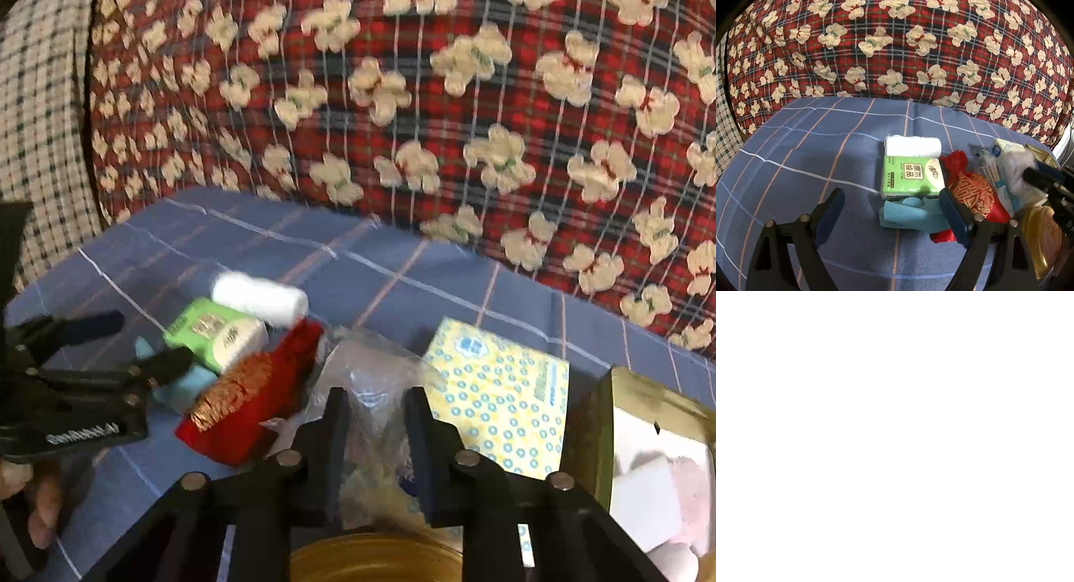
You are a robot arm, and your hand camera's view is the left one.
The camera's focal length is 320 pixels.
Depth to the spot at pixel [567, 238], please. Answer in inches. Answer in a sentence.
From where the picture was taken, the spot at pixel [567, 238] is about 11.7 in away.
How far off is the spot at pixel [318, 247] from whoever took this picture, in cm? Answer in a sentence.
The spot at pixel [318, 247] sits 35.6 cm from the camera.
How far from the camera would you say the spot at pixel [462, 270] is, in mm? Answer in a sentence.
The camera sees the spot at pixel [462, 270] at a depth of 333 mm.
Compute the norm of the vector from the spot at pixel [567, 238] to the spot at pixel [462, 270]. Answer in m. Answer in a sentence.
The direct distance between the spot at pixel [567, 238] and the spot at pixel [462, 270] works out to 0.132 m.
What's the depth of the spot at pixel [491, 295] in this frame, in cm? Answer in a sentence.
The estimated depth of the spot at pixel [491, 295] from the camera is 30.4 cm.
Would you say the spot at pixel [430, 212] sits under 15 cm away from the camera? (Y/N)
N
